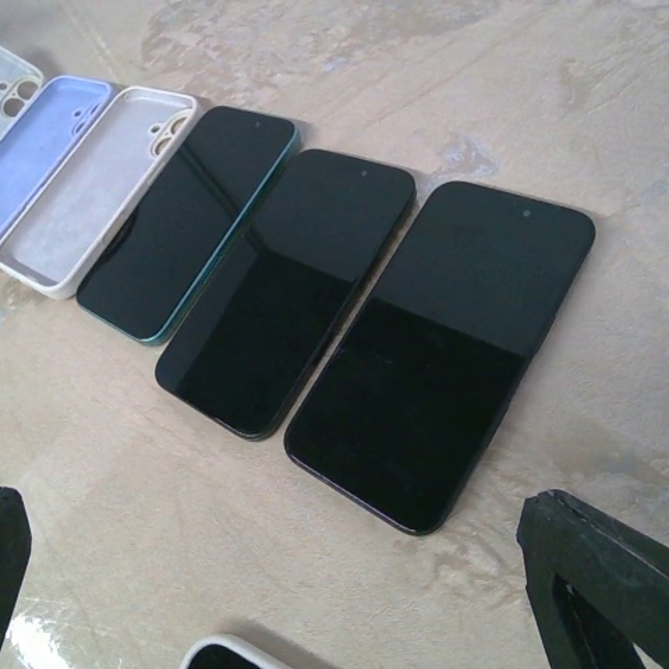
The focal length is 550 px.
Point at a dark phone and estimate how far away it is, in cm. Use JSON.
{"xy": [140, 286], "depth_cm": 28.8}
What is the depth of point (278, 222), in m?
0.273
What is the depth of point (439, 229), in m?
0.240
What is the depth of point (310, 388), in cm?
23.7
